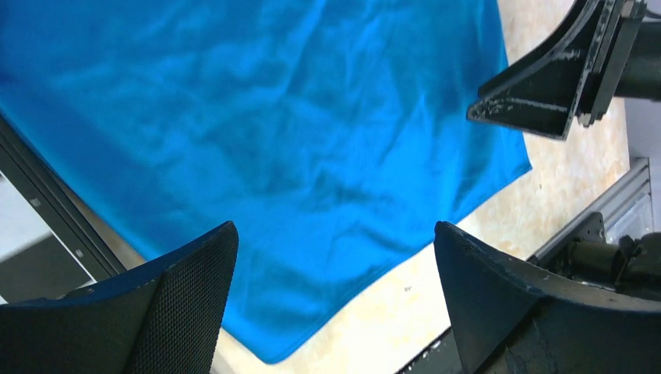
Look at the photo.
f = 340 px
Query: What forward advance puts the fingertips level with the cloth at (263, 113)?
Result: 13 centimetres
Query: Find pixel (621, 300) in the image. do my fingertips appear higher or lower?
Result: higher
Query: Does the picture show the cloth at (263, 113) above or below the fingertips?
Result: above
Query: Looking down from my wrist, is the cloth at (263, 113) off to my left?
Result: yes
